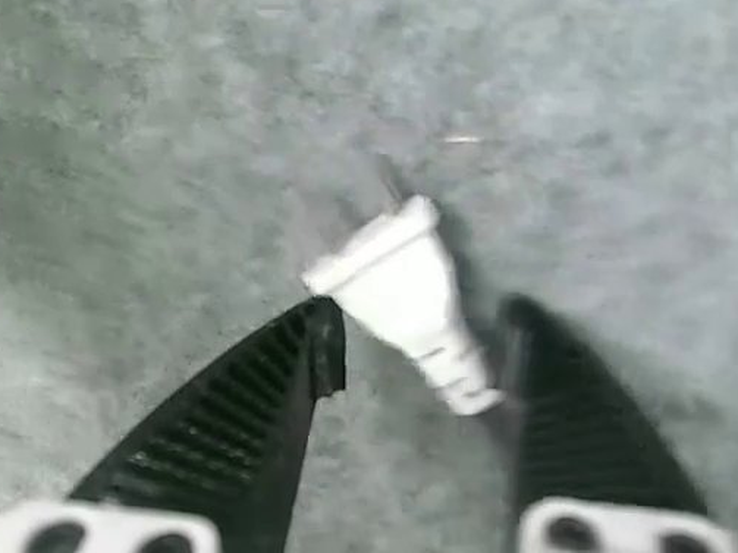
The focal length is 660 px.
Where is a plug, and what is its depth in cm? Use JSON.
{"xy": [389, 277], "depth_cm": 11.3}
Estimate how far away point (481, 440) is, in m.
0.131
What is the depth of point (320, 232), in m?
0.128
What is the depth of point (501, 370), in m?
0.117
